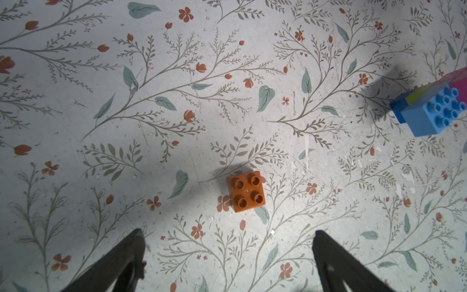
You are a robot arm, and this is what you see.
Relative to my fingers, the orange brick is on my right.
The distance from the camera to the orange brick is 16 cm.
